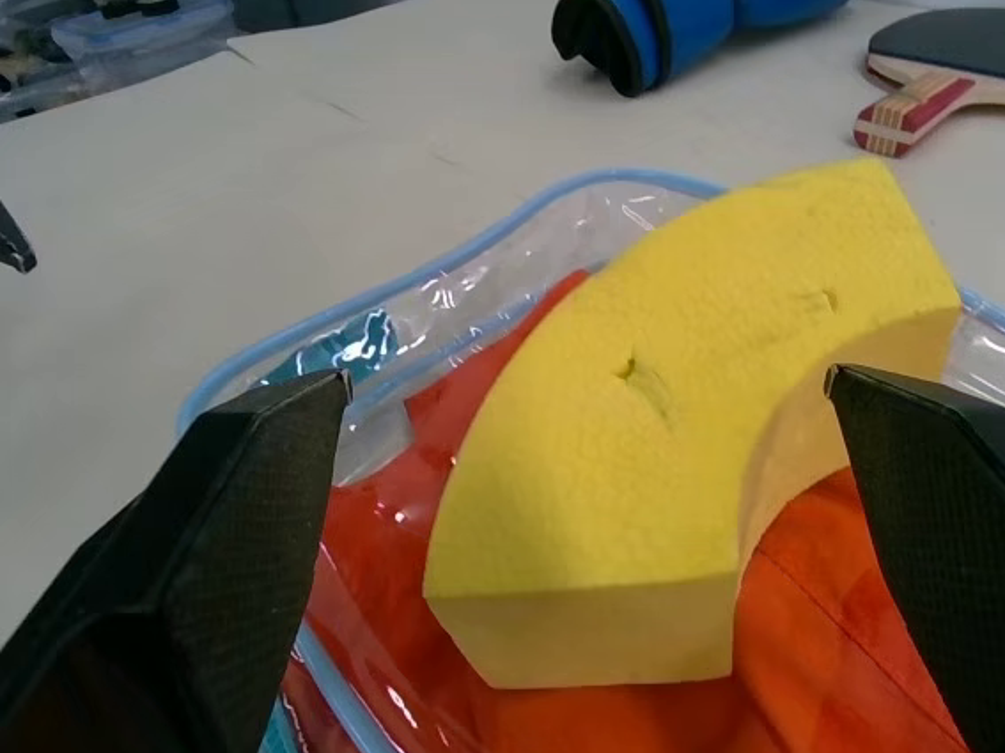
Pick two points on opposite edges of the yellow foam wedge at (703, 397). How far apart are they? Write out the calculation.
Physical span ≈ 12.9 cm
Opposite edges: (498, 687), (872, 161)
Apparent span = √((872 − 498)² + (687 − 161)²) = 645 px
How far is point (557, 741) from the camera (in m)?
0.12
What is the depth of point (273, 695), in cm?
7.4
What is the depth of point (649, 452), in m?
0.11
